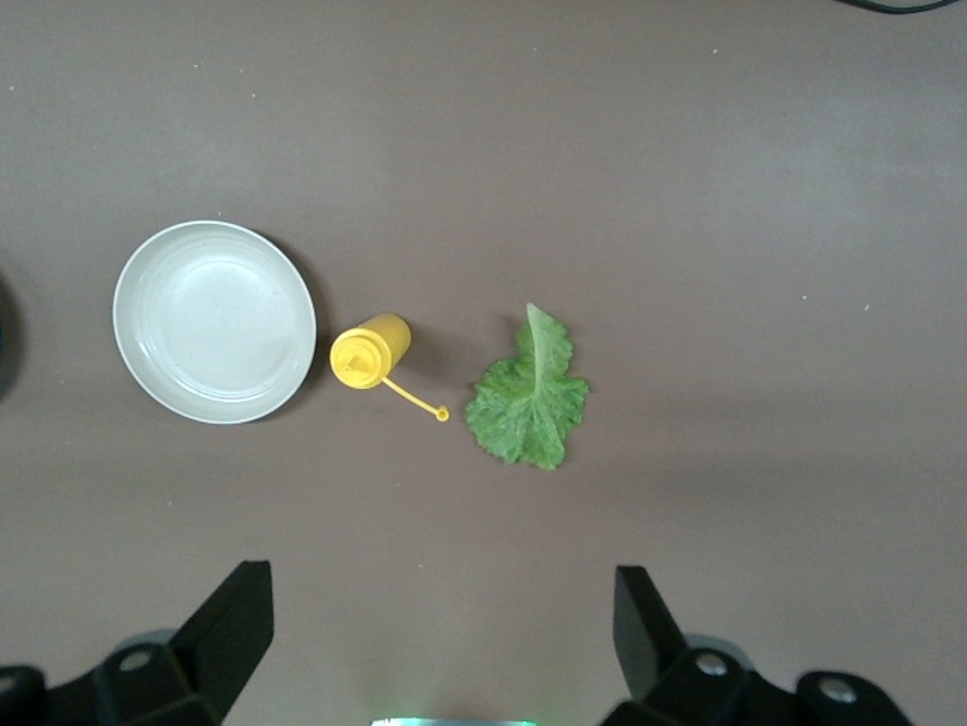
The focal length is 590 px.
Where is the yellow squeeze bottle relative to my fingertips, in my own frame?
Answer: 76 mm to the left, 38 mm up and 284 mm forward
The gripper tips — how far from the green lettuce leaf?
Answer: approximately 424 mm
